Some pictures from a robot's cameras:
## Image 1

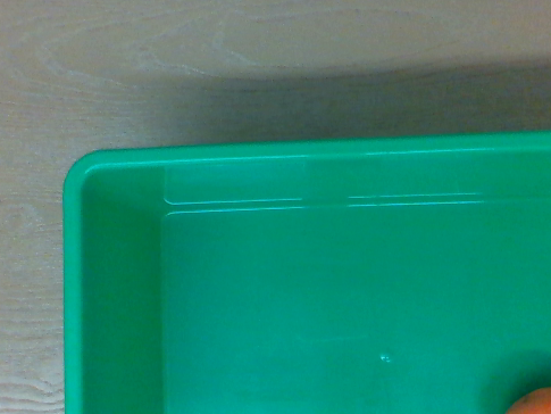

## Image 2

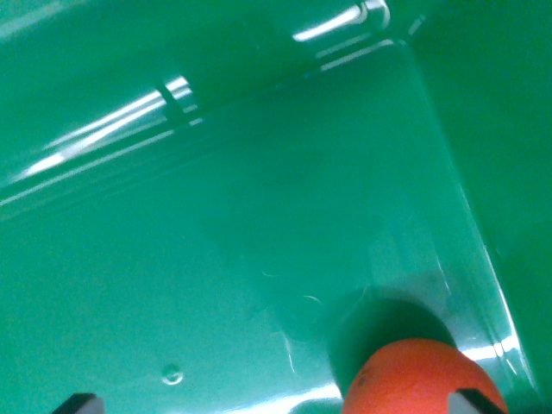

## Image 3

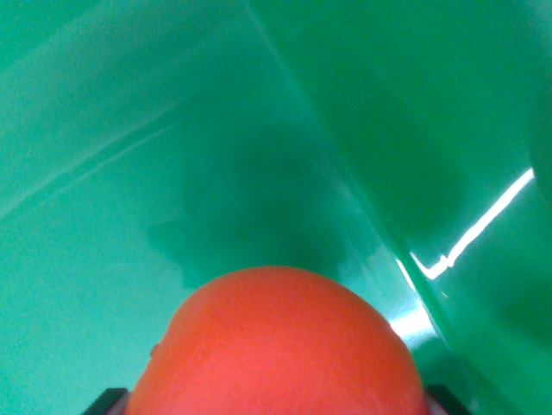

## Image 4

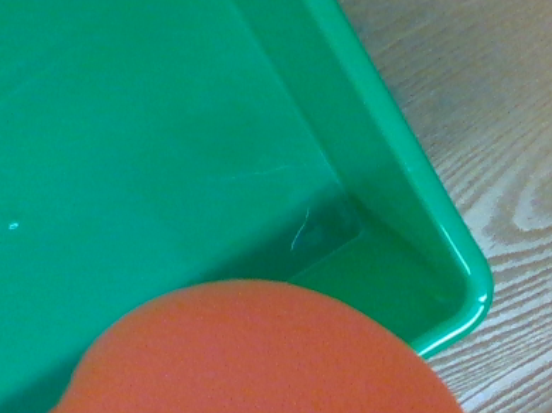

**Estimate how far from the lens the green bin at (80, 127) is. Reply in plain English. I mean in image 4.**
The range from the camera to the green bin at (80, 127) is 0.480 m.

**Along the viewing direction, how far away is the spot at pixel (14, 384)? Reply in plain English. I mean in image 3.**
The spot at pixel (14, 384) sits 0.208 m from the camera.

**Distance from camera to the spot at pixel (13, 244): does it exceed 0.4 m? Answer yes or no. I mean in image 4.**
yes

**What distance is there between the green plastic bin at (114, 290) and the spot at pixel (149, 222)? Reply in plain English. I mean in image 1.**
The direct distance between the green plastic bin at (114, 290) and the spot at pixel (149, 222) works out to 0.077 m.

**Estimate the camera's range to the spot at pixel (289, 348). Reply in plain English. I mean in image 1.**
The camera's distance to the spot at pixel (289, 348) comes out to 0.528 m.

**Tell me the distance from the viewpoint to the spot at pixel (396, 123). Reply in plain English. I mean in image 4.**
From the look of it, the spot at pixel (396, 123) is 0.371 m from the camera.

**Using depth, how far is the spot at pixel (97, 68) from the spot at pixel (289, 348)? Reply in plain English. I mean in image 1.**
Straight-line distance, the spot at pixel (97, 68) to the spot at pixel (289, 348): 0.265 m.

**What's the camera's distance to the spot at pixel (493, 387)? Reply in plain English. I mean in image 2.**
The spot at pixel (493, 387) sits 0.229 m from the camera.

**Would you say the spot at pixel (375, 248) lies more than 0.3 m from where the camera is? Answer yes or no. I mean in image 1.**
yes

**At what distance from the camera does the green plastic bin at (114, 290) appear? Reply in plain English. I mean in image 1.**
Measured from the camera, the green plastic bin at (114, 290) is 0.450 m away.

